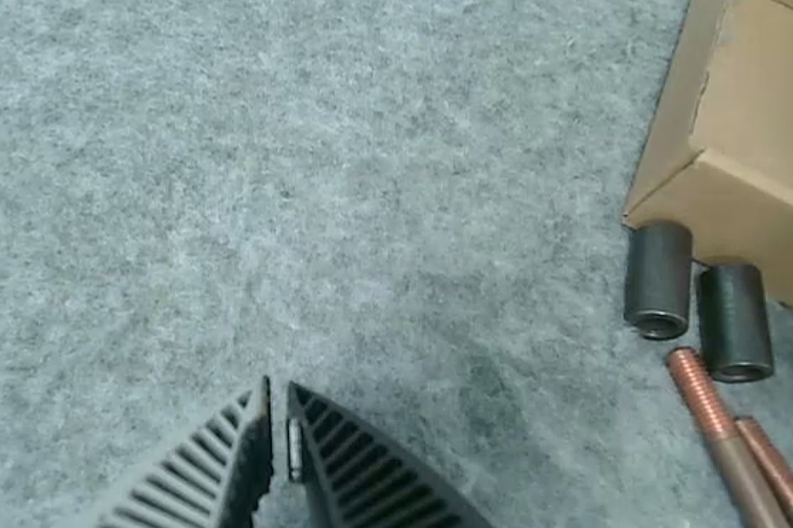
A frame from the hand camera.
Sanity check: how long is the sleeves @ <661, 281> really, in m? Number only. 0.038
